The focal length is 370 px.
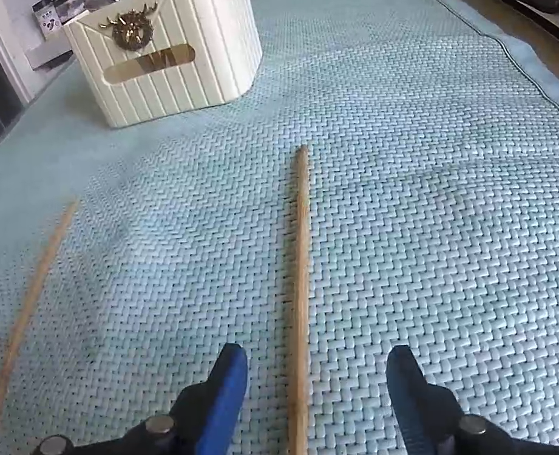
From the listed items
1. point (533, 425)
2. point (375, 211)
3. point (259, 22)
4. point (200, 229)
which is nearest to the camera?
point (533, 425)

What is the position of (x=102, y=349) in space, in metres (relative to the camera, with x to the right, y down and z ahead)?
(-0.098, 0.064, 0.179)

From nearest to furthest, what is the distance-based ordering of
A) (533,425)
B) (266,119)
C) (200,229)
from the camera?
(533,425) < (200,229) < (266,119)

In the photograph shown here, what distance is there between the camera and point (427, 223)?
19.2 centimetres

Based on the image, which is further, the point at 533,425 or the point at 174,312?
the point at 174,312

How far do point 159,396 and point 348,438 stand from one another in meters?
0.09

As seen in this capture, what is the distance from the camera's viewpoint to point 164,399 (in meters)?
0.16

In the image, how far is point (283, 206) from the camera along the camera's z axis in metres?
0.22

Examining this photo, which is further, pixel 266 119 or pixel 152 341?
pixel 266 119

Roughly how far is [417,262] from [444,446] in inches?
4.88

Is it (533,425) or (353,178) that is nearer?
(533,425)

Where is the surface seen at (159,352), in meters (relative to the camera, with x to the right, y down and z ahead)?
(-0.062, 0.062, 0.175)

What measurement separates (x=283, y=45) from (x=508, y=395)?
41.6cm

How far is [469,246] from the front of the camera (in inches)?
6.92

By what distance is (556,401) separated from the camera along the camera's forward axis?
0.11 m

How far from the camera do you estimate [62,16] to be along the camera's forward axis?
29.92 inches

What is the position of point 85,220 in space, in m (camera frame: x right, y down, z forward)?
(-0.152, -0.007, 0.263)

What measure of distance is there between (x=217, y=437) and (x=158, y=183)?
0.713ft

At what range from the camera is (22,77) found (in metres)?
0.72

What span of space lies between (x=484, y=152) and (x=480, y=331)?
0.13 metres

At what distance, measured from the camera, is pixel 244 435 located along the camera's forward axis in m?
0.14

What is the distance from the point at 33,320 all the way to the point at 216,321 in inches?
5.59

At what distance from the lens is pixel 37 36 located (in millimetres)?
749
